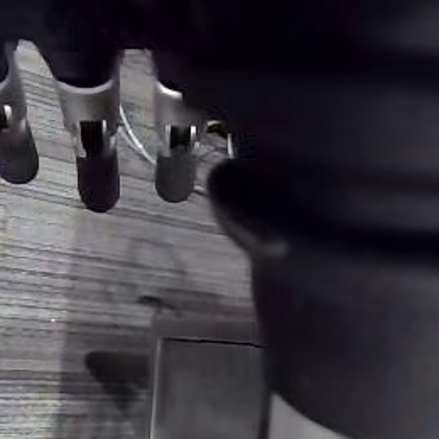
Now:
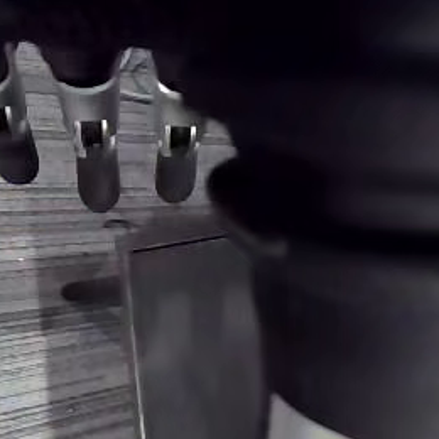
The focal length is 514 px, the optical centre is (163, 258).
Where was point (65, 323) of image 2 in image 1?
[82, 390]
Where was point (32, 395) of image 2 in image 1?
out of view
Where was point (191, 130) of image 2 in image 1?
on the gripper
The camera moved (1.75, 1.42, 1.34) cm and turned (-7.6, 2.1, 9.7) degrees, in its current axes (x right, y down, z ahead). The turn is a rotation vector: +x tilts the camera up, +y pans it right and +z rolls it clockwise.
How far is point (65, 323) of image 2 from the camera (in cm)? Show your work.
Same point in image 1: (82, 390)
Lens distortion: small
Corrected for the turn = (82, 390) rotated by (7.6, -2.1, -9.7) degrees = (82, 333)
Parallax in x = 82 − 65 = 17 px
Pixels from centre = 82 − 163 = -81 px
Depth = (focal length × move right − pixels from centre × move ahead) ÷ parallax = (514 × 1.75 − (-81) × 1.34) ÷ 17 = (899.5 − (-108.54)) ÷ 17 = 1008.04 ÷ 17 = 59.3 cm
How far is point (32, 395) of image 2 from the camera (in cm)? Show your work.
Same point in image 1: out of view, so can't triangulate
Depth ≈ 58.7 cm
